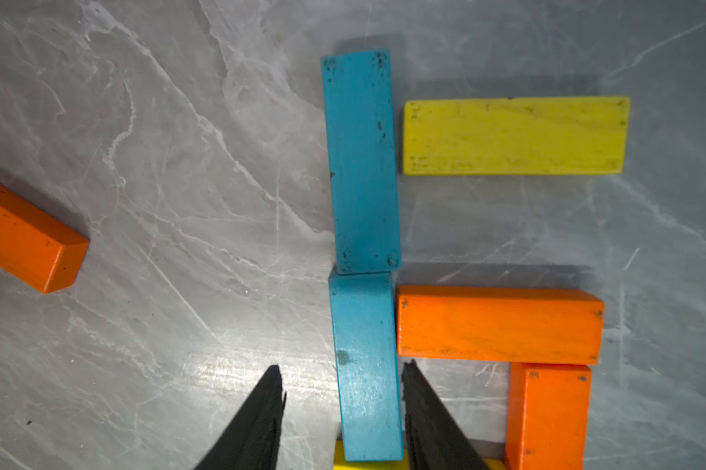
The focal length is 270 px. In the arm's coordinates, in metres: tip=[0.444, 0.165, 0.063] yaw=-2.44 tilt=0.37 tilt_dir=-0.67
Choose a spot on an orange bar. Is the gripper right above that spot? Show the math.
Orange bar: at (455, 323)
Going straight down, the gripper lands at: (350, 332)
Gap right in the picture: about 0.048 m
Gap up in the picture: about 0.006 m
Picture right, in the arm's axes = (cos(yaw), sin(yaw)) = (cos(-2.44), sin(-2.44)) = (-0.764, -0.645)
Picture up, in the arm's axes = (-sin(yaw), cos(yaw)) = (0.645, -0.764)
Move = gap right * picture right + gap up * picture up = 0.048 * (-0.764, -0.645) + 0.006 * (0.645, -0.764) = (-0.033, -0.036) m
Goal = tip + move = (0.444, 0.165) + (-0.033, -0.036) = (0.411, 0.129) m
Distance to move = sqrt((-0.033)^2 + (-0.036)^2) = 0.049 m
Lined up (within 0.02 m)? 0.049 >= 0.02, so no
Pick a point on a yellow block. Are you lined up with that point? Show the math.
Yellow block: at (549, 134)
Going straight down, the gripper lands at: (350, 332)
Gap right in the picture: about 0.082 m
Gap up in the picture: about 0.085 m
Picture right, in the arm's axes = (cos(yaw), sin(yaw)) = (cos(-2.44), sin(-2.44)) = (-0.764, -0.645)
Picture up, in the arm's axes = (-sin(yaw), cos(yaw)) = (0.645, -0.764)
Move = gap right * picture right + gap up * picture up = 0.082 * (-0.764, -0.645) + 0.085 * (0.645, -0.764) = (-0.008, -0.118) m
Goal = tip + move = (0.444, 0.165) + (-0.008, -0.118) = (0.436, 0.047) m
Distance to move = sqrt((-0.008)^2 + (-0.118)^2) = 0.118 m
Lined up (within 0.02 m)? 0.118 >= 0.02, so no
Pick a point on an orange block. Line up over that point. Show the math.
Orange block: at (549, 388)
Going straight down, the gripper lands at: (350, 332)
Gap right in the picture: about 0.093 m
Gap up in the picture: about -0.023 m
Picture right, in the arm's axes = (cos(yaw), sin(yaw)) = (cos(-2.44), sin(-2.44)) = (-0.764, -0.645)
Picture up, in the arm's axes = (-sin(yaw), cos(yaw)) = (0.645, -0.764)
Move = gap right * picture right + gap up * picture up = 0.093 * (-0.764, -0.645) + (-0.023) * (0.645, -0.764) = (-0.086, -0.042) m
Goal = tip + move = (0.444, 0.165) + (-0.086, -0.042) = (0.358, 0.123) m
Distance to move = sqrt((-0.086)^2 + (-0.042)^2) = 0.096 m
Lined up before the move (within 0.02 m)? 0.096 >= 0.02, so no
